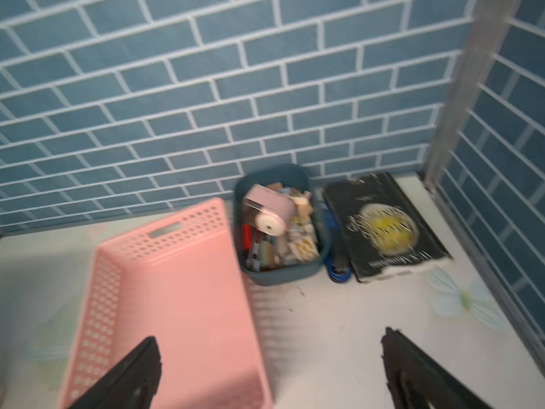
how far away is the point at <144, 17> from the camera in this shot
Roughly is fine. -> Around 355mm.
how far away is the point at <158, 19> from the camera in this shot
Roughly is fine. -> Around 356mm.
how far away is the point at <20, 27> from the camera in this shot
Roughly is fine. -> Around 354mm.
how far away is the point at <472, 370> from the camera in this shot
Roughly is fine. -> Around 300mm.
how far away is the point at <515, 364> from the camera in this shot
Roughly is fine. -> Around 298mm.
